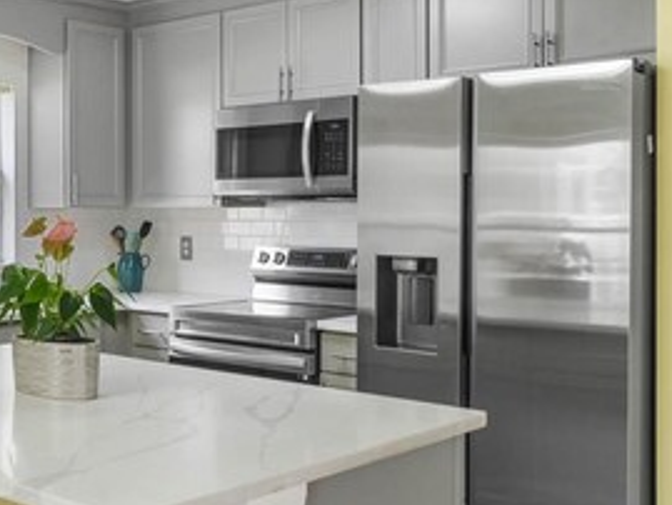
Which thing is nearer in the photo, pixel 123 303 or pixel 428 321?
pixel 428 321

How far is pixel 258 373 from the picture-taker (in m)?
4.01

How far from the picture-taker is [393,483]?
1.96 meters

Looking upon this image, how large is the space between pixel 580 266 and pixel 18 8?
275 cm

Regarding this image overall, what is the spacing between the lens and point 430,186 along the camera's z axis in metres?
3.41

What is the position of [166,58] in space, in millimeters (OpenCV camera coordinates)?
(-827, -947, 4839)

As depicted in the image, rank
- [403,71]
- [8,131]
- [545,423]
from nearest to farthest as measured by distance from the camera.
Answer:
[545,423], [403,71], [8,131]

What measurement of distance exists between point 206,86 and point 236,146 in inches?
17.2

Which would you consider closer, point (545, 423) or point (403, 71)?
point (545, 423)

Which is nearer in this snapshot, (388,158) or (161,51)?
(388,158)

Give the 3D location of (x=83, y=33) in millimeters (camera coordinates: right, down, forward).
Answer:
(-1219, -1063, 4739)

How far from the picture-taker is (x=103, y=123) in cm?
486

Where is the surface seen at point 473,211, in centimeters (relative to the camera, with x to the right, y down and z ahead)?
(42, -13, 333)

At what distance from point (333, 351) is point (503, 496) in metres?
0.86

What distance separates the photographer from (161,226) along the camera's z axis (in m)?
5.25

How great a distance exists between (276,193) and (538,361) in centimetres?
148

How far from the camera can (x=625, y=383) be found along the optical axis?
120 inches

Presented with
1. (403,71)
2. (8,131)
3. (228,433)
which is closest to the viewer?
(228,433)

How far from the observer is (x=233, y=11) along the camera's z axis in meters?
4.60

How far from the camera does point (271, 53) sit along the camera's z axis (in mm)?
4477

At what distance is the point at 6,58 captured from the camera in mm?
4745

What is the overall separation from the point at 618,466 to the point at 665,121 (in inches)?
39.3

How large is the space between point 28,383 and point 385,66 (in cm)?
243
